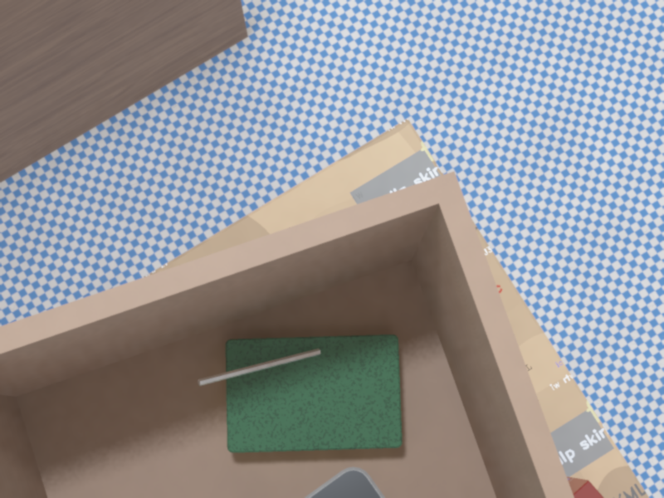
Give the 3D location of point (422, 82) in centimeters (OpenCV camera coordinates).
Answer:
(10.8, -19.9, 158.5)

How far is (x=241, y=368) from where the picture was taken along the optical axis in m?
0.84

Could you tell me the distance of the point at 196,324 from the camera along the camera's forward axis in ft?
2.68

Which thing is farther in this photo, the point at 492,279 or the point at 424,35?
the point at 424,35

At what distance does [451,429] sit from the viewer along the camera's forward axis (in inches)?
34.07

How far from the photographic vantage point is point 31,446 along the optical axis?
2.830 ft

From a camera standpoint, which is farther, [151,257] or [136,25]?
[151,257]

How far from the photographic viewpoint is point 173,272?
0.66 metres

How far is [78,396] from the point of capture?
0.87m

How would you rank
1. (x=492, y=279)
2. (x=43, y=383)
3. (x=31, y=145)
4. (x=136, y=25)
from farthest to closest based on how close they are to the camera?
(x=31, y=145) → (x=136, y=25) → (x=43, y=383) → (x=492, y=279)

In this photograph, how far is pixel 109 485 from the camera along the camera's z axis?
85.9 centimetres

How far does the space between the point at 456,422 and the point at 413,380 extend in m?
0.04

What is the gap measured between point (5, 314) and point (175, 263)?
2.360 ft

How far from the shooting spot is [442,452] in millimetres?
863

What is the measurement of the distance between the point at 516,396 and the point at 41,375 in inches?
11.99

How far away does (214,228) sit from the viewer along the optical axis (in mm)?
1559

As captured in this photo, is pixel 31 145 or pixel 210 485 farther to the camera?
pixel 31 145

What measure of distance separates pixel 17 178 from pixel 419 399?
2.752ft

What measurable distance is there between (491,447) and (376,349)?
10.1 centimetres

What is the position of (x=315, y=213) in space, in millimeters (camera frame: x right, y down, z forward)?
(-11, -24, 888)

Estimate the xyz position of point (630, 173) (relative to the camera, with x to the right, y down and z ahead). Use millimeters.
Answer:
(353, -89, 1571)

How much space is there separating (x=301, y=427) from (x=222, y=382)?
6.6 centimetres

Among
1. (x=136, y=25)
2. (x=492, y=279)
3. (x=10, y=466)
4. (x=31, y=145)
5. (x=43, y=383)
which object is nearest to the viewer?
(x=492, y=279)
